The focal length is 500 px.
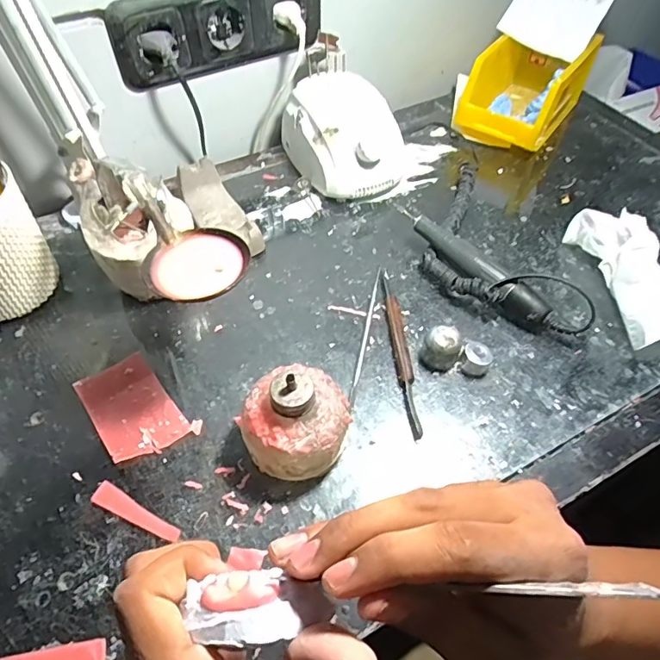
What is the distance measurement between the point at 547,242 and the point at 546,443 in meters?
0.222

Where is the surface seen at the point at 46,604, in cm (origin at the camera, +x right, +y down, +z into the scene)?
(-17.6, 17.0, 31.1)

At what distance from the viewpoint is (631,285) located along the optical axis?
1.384ft

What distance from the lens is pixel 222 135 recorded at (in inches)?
23.39

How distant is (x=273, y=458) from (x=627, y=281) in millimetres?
334

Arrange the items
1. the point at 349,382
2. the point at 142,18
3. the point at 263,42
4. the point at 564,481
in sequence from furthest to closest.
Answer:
the point at 263,42 > the point at 142,18 > the point at 349,382 > the point at 564,481

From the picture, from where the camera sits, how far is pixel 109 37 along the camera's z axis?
46.0 centimetres

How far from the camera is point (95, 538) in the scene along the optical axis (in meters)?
0.334

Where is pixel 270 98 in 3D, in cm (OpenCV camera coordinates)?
(-7.0, -27.2, 58.9)

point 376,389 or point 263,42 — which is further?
point 263,42

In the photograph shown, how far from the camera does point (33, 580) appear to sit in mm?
319

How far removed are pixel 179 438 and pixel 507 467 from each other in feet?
0.805

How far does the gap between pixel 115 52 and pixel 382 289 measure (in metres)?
0.335

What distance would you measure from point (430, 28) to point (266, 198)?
314 millimetres

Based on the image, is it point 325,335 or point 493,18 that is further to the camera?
point 493,18

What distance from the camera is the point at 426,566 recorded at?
17.6cm

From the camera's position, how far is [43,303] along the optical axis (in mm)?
450

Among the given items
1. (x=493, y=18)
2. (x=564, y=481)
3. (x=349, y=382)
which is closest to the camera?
(x=564, y=481)

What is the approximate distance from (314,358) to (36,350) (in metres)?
0.236

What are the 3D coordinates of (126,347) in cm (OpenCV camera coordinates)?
(-17.4, 1.5, 42.7)

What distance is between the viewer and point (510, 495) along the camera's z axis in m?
0.208

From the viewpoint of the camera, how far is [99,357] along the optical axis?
423 mm

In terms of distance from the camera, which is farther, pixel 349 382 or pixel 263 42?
pixel 263 42
